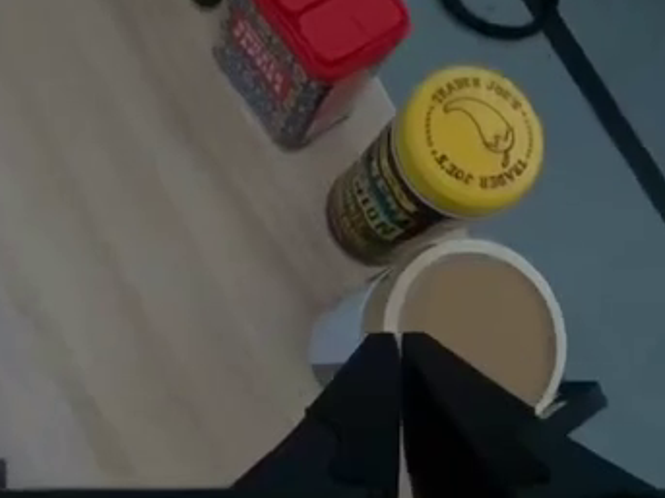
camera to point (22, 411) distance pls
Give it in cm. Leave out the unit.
37.8
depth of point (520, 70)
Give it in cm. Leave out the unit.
142.3
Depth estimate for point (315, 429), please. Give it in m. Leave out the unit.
0.070
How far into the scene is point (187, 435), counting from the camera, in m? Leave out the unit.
0.262
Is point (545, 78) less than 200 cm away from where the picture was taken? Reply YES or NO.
YES
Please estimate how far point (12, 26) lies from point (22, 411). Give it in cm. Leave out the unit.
22.5
